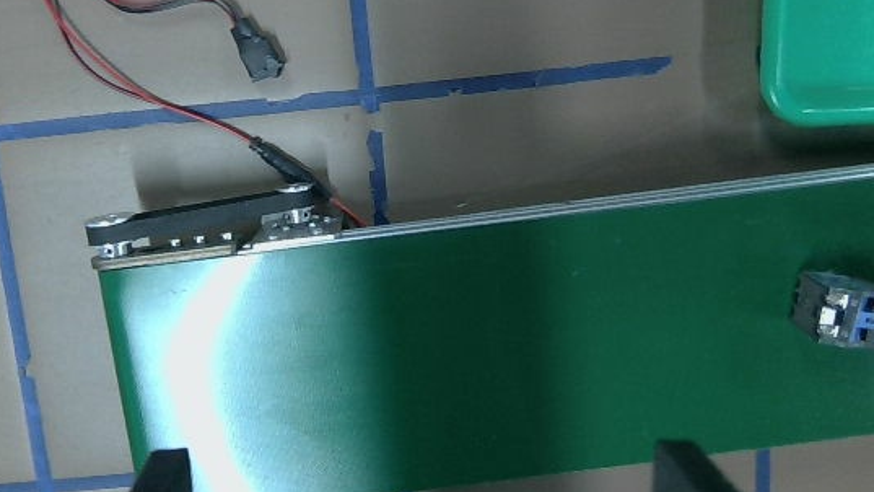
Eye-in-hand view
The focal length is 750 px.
Input: Where is the green tray at pixel (817, 17) relative to my fingertips, in my own frame?
Output: 0.263 metres right, 0.128 metres up, 0.313 metres forward.
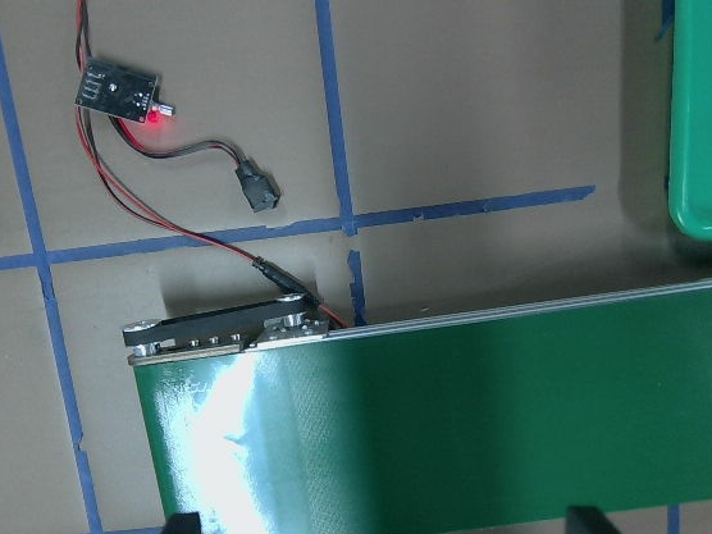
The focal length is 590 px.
Input: Where is the green tray at pixel (706, 44) relative to my fingertips, in my own frame?
Output: 0.253 metres right, 0.216 metres up, 0.291 metres forward.
